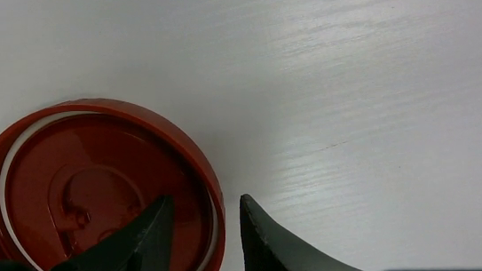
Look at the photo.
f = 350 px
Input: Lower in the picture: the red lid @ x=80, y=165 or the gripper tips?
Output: the gripper tips
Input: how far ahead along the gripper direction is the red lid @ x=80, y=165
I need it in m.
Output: 0.017 m
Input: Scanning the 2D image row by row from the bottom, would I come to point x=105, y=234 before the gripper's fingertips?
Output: yes
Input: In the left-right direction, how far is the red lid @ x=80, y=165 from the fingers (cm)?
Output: left 5.6 cm
